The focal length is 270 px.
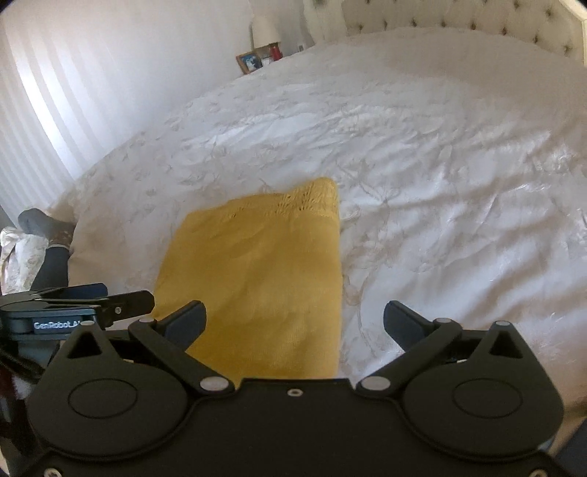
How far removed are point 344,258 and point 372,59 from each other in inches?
33.69

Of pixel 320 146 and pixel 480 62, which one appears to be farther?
pixel 480 62

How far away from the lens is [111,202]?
0.502 m

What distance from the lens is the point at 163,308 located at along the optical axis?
0.842 feet

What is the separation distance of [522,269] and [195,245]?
13.62 inches

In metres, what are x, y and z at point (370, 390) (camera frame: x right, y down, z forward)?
(0.017, 0.034, 0.055)

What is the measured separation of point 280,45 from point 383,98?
1518 mm

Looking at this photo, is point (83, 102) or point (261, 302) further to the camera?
point (83, 102)

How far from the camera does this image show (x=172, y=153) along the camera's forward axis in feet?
1.887

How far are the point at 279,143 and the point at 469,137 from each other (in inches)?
12.34

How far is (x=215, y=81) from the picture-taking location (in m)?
1.542

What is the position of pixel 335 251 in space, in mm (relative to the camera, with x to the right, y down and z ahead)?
(35, 8, 249)

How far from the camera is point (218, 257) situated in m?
0.288

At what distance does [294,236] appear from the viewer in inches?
10.86

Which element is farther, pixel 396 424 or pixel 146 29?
pixel 146 29

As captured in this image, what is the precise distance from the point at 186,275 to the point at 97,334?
220 mm

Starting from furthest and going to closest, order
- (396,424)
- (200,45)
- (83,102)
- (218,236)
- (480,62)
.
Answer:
(200,45) > (83,102) > (480,62) > (218,236) > (396,424)

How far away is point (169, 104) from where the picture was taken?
4.575 feet

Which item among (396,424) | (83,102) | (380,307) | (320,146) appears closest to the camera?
(396,424)

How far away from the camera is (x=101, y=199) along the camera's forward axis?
0.535 meters

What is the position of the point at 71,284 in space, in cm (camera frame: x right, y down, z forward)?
(-38.2, 7.2, 34.3)

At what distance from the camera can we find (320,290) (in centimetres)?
22.6

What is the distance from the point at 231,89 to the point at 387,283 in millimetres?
918
